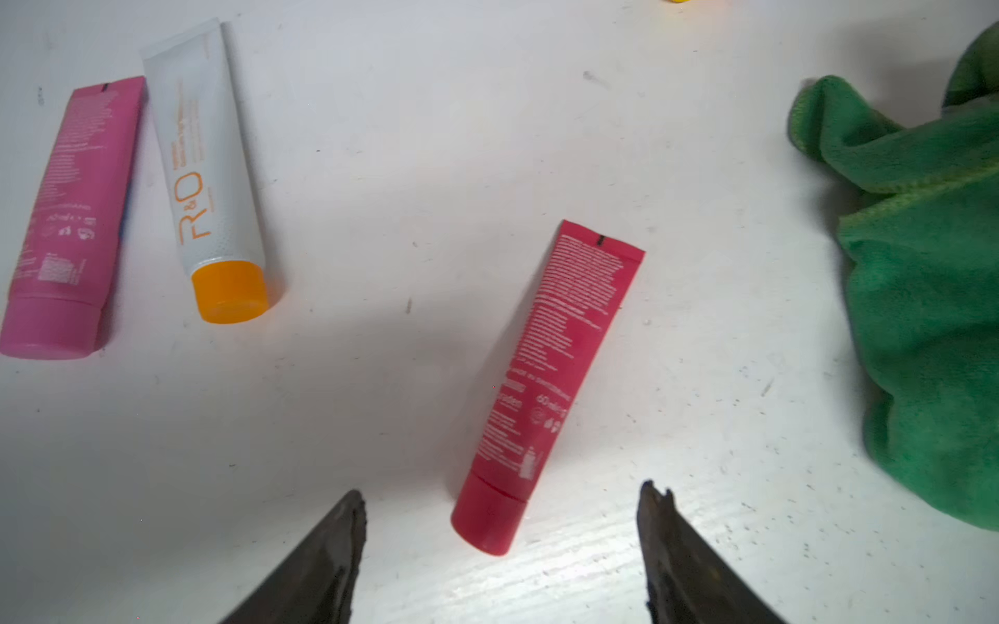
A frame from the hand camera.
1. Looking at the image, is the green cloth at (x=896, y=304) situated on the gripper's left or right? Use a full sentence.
In this image, the green cloth at (x=896, y=304) sits on the gripper's right.
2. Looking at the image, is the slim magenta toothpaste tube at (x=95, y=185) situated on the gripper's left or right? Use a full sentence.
In this image, the slim magenta toothpaste tube at (x=95, y=185) sits on the gripper's left.
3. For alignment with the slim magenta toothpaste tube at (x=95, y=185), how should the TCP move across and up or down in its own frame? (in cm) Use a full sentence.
Aligning the claw with the slim magenta toothpaste tube at (x=95, y=185) in the end effector's frame takes 20.9 centimetres left and 5.9 centimetres up.
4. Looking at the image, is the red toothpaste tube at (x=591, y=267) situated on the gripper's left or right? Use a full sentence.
In this image, the red toothpaste tube at (x=591, y=267) sits on the gripper's right.
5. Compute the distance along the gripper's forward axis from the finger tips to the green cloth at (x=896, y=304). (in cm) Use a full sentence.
Along the tool axis, the green cloth at (x=896, y=304) sits beyond the tool tip by 8.6 centimetres.
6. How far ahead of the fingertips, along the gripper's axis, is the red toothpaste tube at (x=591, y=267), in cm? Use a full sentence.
Measured along the approach axis, the fingertips are short of the red toothpaste tube at (x=591, y=267) by 10.4 centimetres.
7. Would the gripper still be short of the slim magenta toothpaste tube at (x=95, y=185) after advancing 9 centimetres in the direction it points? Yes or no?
yes
